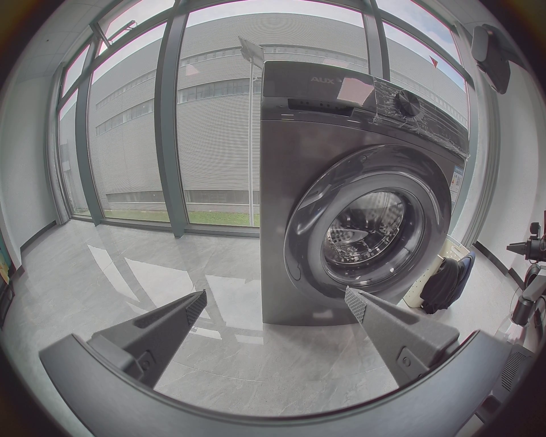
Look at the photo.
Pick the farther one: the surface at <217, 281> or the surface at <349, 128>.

the surface at <217, 281>

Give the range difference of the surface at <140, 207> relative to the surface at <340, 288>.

~30.3 inches

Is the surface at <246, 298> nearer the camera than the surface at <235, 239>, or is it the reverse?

the surface at <246, 298>

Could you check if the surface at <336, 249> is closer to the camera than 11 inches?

nope

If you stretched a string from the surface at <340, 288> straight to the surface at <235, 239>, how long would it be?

~35.2 inches

